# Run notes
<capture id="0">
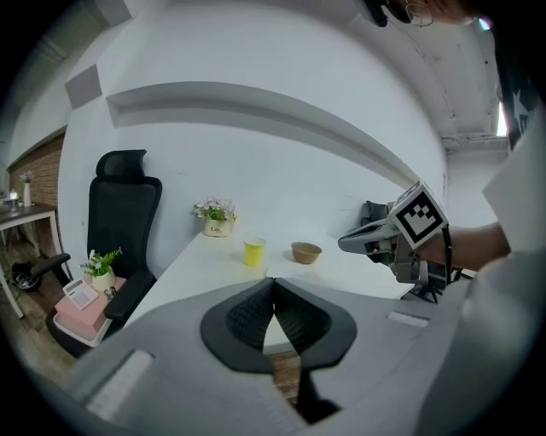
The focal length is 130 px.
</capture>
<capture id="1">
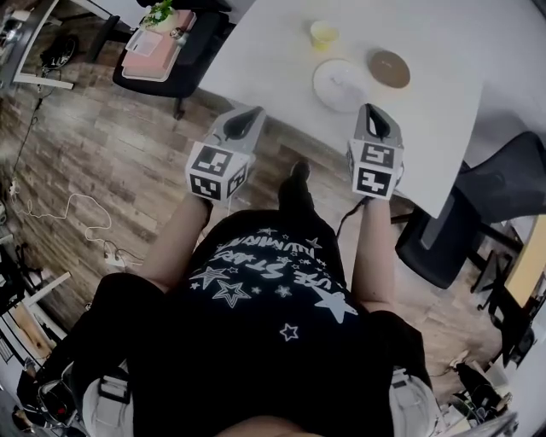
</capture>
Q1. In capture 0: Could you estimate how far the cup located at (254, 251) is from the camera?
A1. about 356 mm

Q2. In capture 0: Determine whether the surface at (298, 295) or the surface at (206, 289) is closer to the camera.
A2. the surface at (298, 295)

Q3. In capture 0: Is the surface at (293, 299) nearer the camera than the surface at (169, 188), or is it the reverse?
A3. the surface at (293, 299)

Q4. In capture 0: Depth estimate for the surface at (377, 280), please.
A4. about 328 mm

